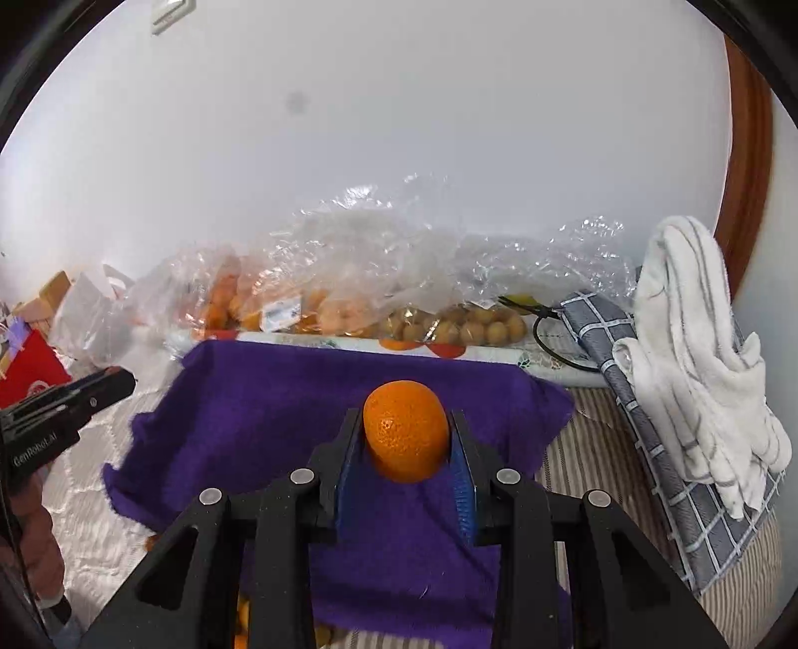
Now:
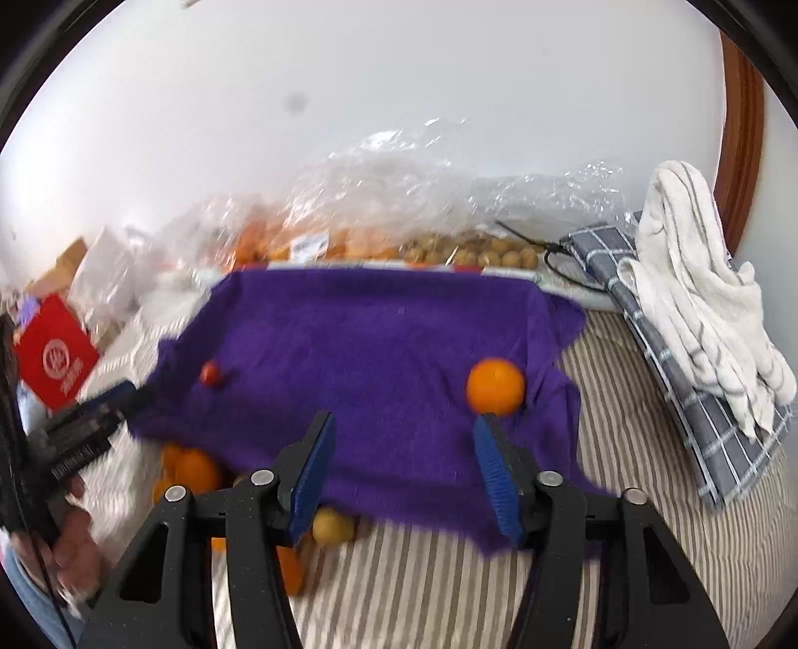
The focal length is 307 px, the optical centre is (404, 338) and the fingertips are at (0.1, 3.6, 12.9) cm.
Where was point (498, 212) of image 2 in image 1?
[484, 284]
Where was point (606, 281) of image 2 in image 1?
[599, 363]
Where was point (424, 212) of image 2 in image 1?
[402, 279]
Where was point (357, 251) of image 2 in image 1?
[331, 324]
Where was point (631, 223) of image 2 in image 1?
[631, 294]
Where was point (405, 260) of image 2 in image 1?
[381, 338]
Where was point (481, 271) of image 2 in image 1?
[462, 354]
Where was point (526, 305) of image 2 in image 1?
[510, 390]
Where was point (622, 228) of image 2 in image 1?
[622, 303]
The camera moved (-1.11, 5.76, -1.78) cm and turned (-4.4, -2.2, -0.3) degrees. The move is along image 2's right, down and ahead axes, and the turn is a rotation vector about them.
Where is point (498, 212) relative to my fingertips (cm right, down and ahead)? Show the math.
Match in image 1: (484, 284)
Lens distortion: too large to triangulate
Depth ≈ 27.1 cm
Right of the camera ≈ 9.2 cm
Down from the camera ≈ -12.2 cm
Offset = (right, down, depth) - fingertips = (9.2, -12.2, 27.1) - (0.1, 3.6, 12.9) = (9.1, -15.8, 14.2) cm
Between the fingers? no
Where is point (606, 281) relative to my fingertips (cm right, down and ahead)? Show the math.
Match in image 1: (599, 363)
Lens distortion: too large to triangulate
Depth ≈ 23.9 cm
Right of the camera ≈ 18.9 cm
Down from the camera ≈ -5.4 cm
Offset = (right, down, depth) - fingertips = (18.9, -5.4, 23.9) - (0.1, 3.6, 12.9) = (18.8, -9.0, 11.0) cm
Between the fingers? no
